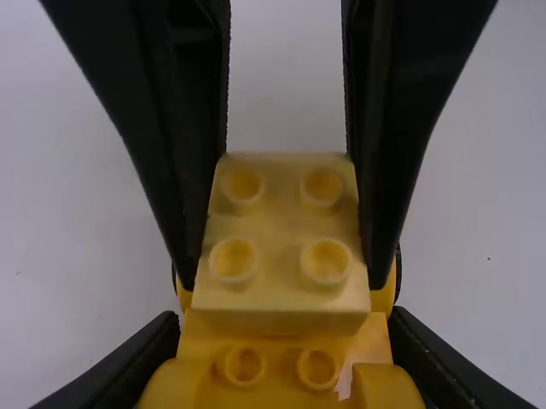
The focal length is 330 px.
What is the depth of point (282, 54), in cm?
19.3
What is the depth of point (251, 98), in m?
0.169
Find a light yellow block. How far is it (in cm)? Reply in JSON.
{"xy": [275, 204], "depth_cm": 7.4}
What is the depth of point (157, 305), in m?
0.107
